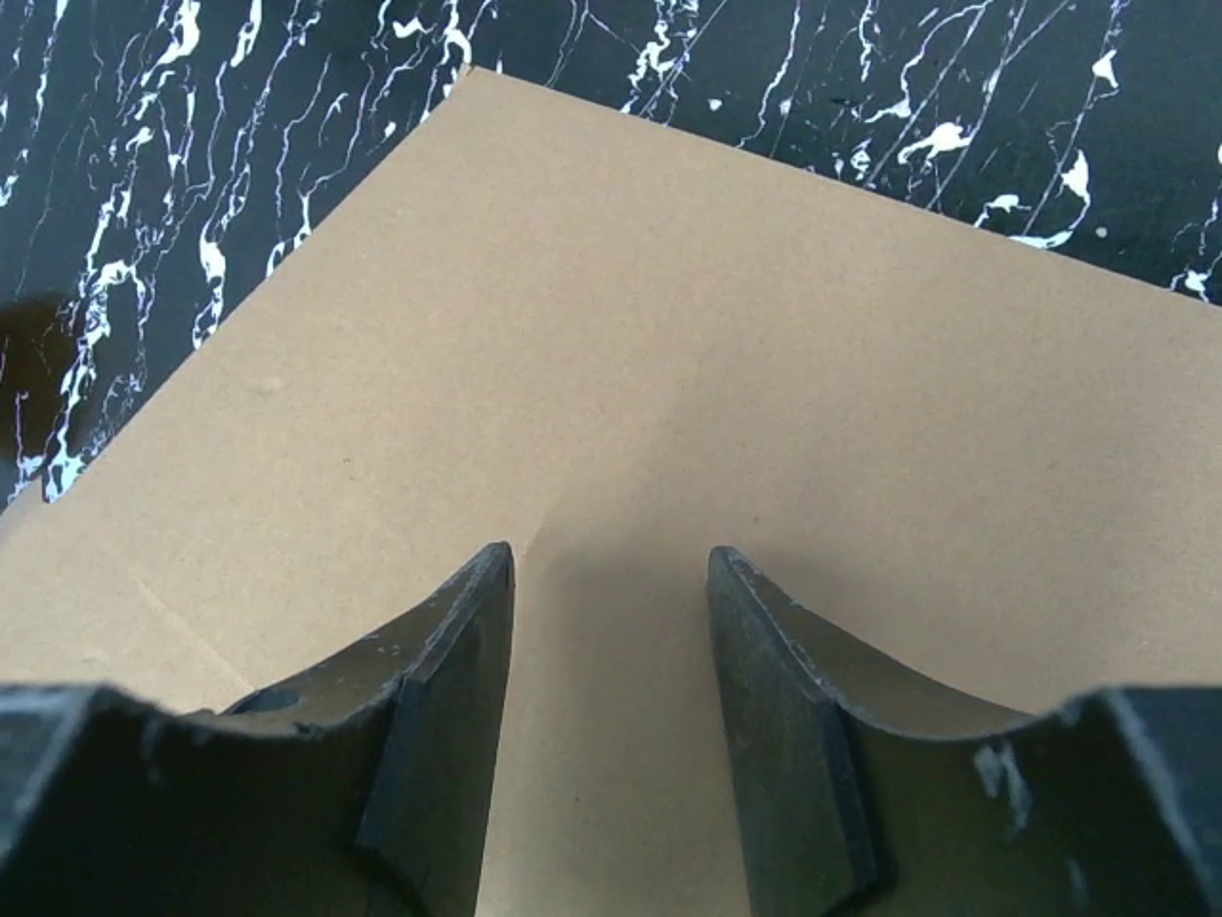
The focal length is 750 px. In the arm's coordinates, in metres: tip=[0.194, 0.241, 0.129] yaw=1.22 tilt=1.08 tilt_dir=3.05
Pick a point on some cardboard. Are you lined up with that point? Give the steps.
Cardboard: at (608, 342)
Going straight down, the gripper lands at: (630, 564)
Error right in the image: about -0.010 m
Error up in the image: about 0.054 m
Image right, in the arm's axes = (cos(yaw), sin(yaw)) = (cos(1.22), sin(1.22)) = (0.344, 0.939)
Image up, in the arm's axes = (-sin(yaw), cos(yaw)) = (-0.939, 0.344)
Move = error right * image right + error up * image up = -0.010 * (0.344, 0.939) + 0.054 * (-0.939, 0.344) = (-0.054, 0.009) m
Target = tip + move = (0.194, 0.241) + (-0.054, 0.009) = (0.140, 0.250) m
Length of the move = sqrt((-0.054)^2 + 0.009^2) = 0.055 m
Lined up (within 0.02 m)? 0.055 >= 0.02, so no
